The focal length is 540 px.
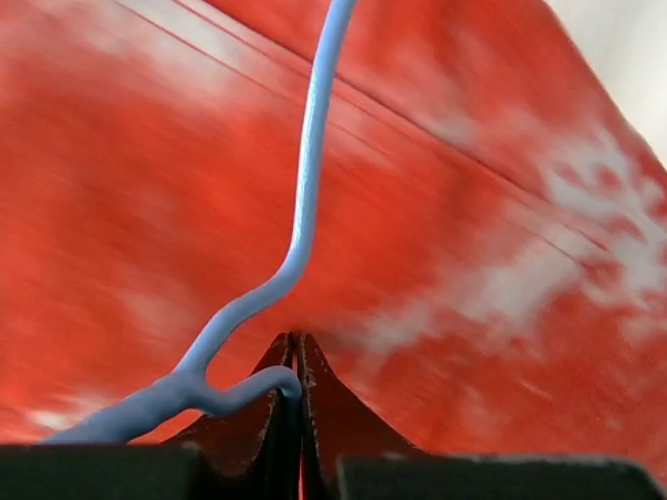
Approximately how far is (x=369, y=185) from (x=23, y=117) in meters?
0.093

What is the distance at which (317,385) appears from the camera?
102mm

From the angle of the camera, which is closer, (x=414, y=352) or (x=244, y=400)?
(x=244, y=400)

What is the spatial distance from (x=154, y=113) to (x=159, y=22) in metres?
0.023

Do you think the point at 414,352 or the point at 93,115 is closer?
the point at 93,115

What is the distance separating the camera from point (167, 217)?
5.73 inches

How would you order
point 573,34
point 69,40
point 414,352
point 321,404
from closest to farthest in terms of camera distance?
point 321,404 < point 69,40 < point 414,352 < point 573,34

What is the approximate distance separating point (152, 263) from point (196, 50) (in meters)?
0.058

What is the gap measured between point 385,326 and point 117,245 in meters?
0.081

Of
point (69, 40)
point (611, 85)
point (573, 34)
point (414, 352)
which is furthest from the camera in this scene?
point (573, 34)

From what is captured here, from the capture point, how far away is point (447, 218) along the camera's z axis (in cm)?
15.8

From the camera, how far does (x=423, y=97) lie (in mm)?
153

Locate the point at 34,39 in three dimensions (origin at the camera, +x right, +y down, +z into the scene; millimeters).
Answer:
(-76, -54, 133)

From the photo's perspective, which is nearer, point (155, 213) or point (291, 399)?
point (291, 399)

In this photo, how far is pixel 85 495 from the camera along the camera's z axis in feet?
0.100

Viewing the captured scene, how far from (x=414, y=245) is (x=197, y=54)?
0.260ft

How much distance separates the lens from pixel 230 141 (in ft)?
0.480

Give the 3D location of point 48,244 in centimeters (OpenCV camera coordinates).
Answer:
(-7.7, -0.2, 14.1)

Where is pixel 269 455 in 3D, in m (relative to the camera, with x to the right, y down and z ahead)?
(-0.009, 0.027, 0.070)

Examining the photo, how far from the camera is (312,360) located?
119 millimetres

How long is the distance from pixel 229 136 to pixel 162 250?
0.119ft

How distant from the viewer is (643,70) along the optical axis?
0.483 metres

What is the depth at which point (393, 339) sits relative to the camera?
0.536ft
